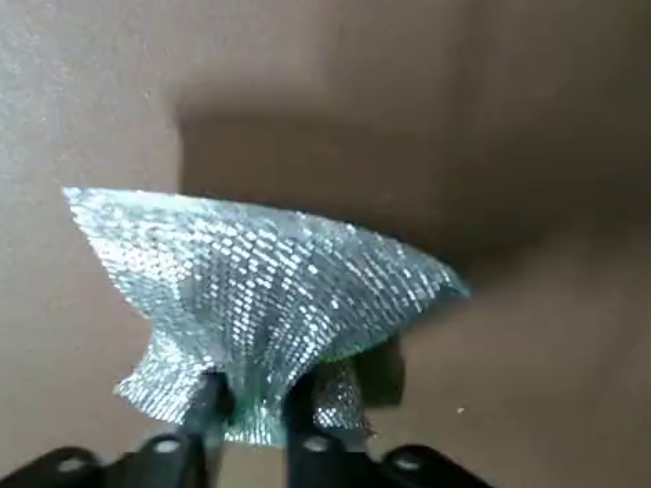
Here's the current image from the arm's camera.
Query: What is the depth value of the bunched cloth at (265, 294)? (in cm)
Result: 13.3
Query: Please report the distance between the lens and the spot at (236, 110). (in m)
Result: 0.127
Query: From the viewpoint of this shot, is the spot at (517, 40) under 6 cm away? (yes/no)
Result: no
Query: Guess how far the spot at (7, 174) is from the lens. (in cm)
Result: 14.0
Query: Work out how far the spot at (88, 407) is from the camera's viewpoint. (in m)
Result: 0.211
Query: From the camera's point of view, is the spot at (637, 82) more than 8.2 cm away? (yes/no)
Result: yes
